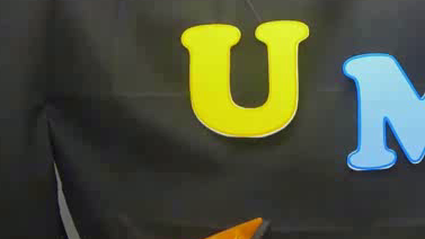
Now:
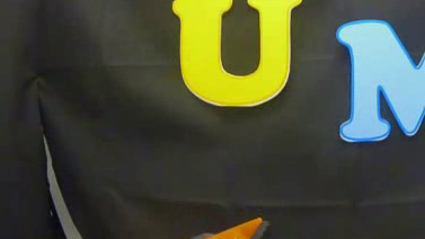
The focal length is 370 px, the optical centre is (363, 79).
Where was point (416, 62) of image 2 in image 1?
[421, 93]
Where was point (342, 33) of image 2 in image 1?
[348, 66]
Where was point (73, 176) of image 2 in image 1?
[84, 200]
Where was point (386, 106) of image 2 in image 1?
[391, 136]
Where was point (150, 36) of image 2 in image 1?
[159, 67]
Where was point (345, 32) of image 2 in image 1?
[351, 65]
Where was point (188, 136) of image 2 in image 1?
[200, 165]
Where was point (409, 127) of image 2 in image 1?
[415, 156]
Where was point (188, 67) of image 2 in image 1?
[198, 99]
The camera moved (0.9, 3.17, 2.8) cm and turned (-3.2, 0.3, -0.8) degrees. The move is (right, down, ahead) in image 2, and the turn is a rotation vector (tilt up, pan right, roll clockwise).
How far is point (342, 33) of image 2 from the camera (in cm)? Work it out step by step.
In image 1: (348, 66)
Lens distortion: too large to triangulate
Depth: about 79.4 cm
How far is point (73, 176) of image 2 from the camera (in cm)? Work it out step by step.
In image 1: (84, 200)
Lens distortion: too large to triangulate
Depth: about 80.4 cm
